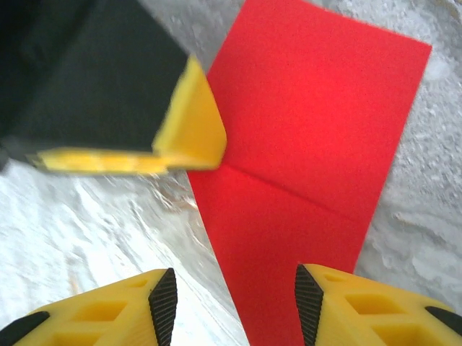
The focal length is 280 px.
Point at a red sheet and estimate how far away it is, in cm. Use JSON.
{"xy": [315, 86], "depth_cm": 14.3}
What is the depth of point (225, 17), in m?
0.179
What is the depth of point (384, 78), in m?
0.139
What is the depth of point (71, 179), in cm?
18.3
